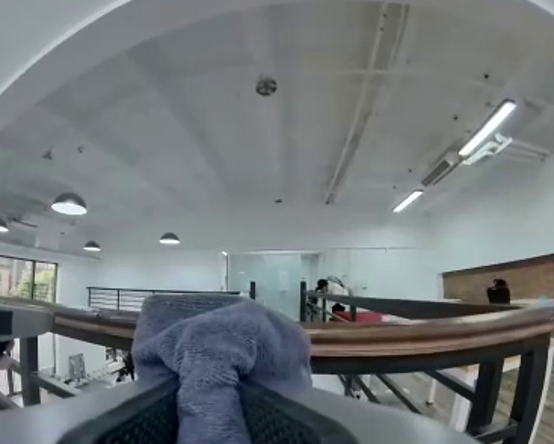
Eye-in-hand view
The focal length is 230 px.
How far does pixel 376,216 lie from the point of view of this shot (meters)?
6.59
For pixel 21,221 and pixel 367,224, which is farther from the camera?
pixel 367,224
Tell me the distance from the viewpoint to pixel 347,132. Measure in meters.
4.04
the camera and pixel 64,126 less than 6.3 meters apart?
yes
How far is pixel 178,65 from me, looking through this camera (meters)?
2.48
